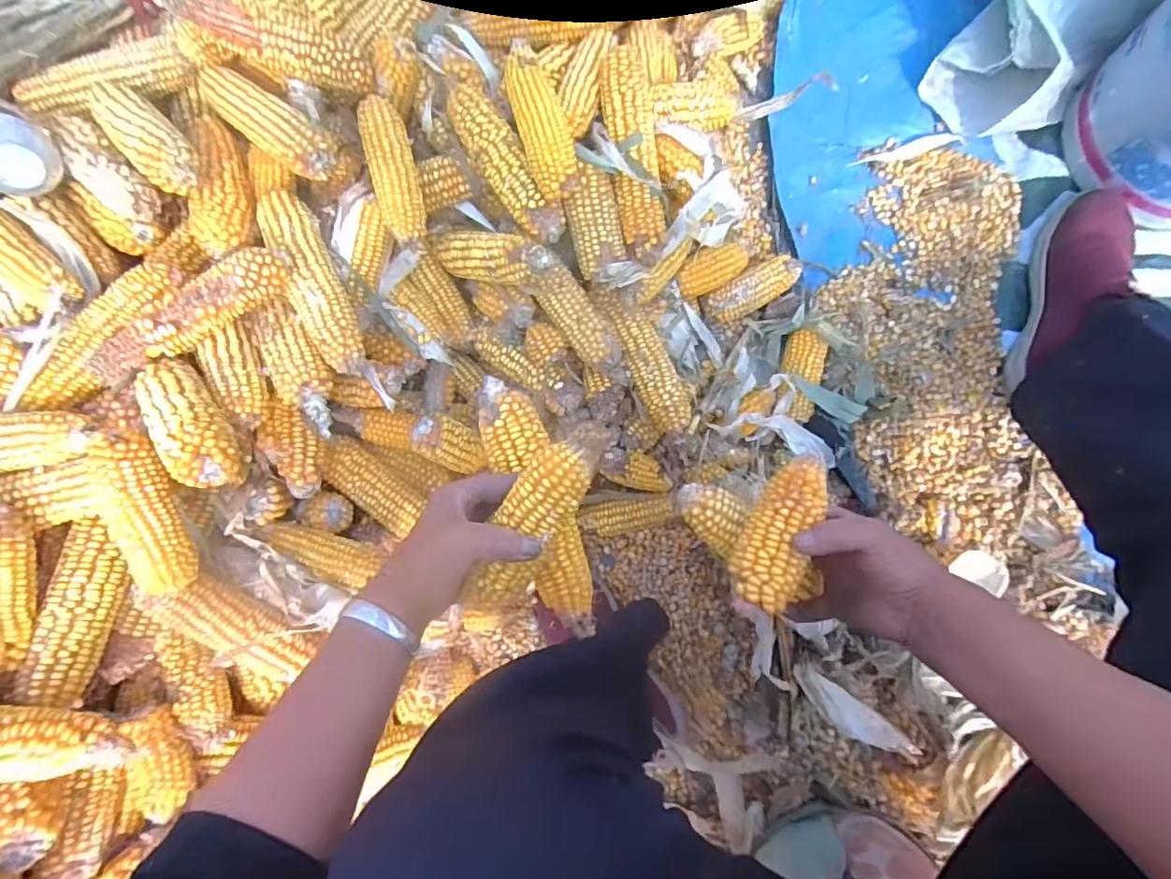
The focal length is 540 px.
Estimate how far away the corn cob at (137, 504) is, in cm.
41.0
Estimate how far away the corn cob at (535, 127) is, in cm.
51.2
